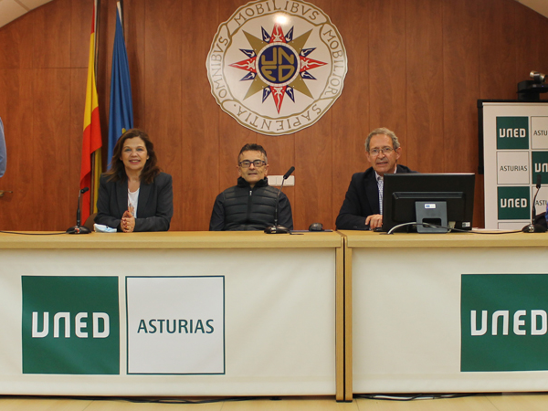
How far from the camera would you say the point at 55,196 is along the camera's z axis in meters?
4.14

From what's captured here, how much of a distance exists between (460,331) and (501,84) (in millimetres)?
2789

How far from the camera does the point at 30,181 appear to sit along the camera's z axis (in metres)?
4.17

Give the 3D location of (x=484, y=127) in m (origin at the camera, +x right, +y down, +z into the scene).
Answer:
(1.69, -0.63, 3.60)

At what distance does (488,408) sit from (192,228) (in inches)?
114

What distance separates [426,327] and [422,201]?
54 centimetres

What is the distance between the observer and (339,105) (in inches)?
153

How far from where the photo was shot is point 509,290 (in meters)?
1.75

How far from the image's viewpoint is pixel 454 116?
3.82m

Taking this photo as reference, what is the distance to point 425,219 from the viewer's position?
78.3 inches

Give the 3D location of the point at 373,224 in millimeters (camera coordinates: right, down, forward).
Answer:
(503, 94, 2335)

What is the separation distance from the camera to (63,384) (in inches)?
76.4

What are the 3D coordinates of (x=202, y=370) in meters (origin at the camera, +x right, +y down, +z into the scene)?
(-0.27, 0.64, 1.87)

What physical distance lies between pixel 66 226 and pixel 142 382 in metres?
2.61

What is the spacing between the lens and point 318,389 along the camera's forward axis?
183 cm

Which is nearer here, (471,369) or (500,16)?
(471,369)

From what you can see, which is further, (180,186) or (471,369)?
(180,186)

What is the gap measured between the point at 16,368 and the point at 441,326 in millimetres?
1659

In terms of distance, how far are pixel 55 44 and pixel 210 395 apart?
11.3ft

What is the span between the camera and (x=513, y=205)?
3.57 metres
